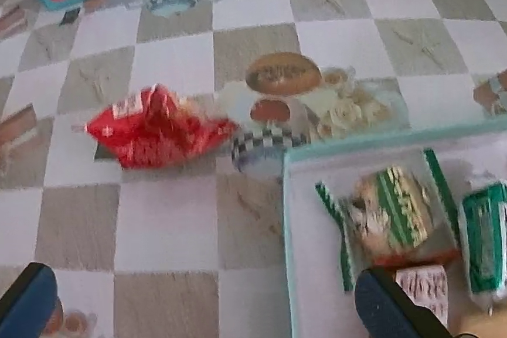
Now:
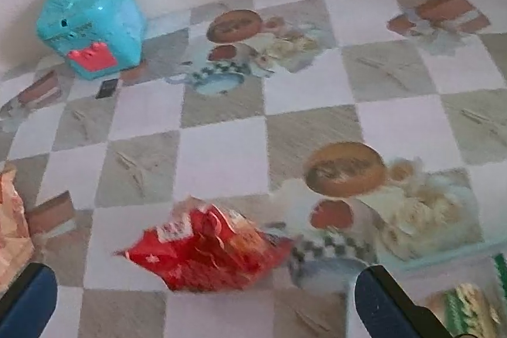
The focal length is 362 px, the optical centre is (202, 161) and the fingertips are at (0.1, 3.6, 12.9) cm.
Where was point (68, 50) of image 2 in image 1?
out of view
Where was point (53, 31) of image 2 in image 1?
out of view
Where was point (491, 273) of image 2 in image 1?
[421, 163]
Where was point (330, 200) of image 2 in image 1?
[269, 99]
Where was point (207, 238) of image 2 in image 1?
[155, 112]
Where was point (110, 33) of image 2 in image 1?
out of view
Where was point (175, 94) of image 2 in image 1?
[132, 16]
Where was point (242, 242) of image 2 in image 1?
[186, 111]
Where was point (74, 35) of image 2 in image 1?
out of view
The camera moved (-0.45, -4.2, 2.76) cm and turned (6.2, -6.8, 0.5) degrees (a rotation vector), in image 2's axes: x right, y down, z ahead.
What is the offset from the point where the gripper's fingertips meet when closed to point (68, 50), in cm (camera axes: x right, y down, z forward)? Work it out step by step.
In image 1: out of view, so can't triangulate
Estimated depth ≈ 30.8 cm
Right of the camera ≈ -12.5 cm
Down from the camera ≈ -10.3 cm
From the fingertips = (right, down, depth) − fingertips = (-12.5, -10.3, 30.8) − (0.1, 3.6, 12.9) = (-12.6, -13.9, 17.9) cm
Would closing now pinch that exact spot? no
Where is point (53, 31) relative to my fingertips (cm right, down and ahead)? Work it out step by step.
In image 1: out of view, so can't triangulate
Estimated depth ≈ 28.3 cm
Right of the camera ≈ -13.1 cm
Down from the camera ≈ -11.4 cm
From the fingertips = (right, down, depth) − fingertips = (-13.1, -11.4, 28.3) − (0.1, 3.6, 12.9) = (-13.2, -15.0, 15.4) cm
Would closing now pinch that exact spot? no
